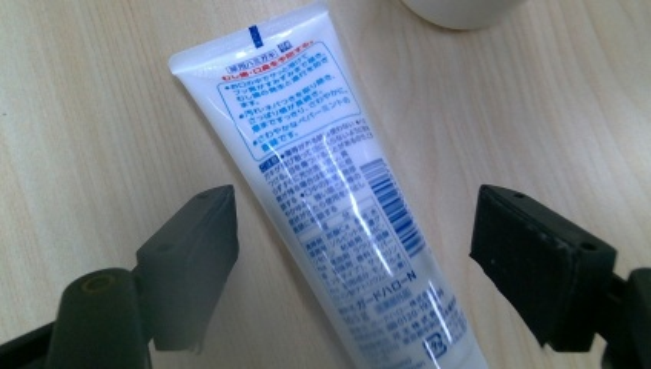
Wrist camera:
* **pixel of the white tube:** x=330, y=185
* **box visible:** no
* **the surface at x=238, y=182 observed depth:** 129 millimetres
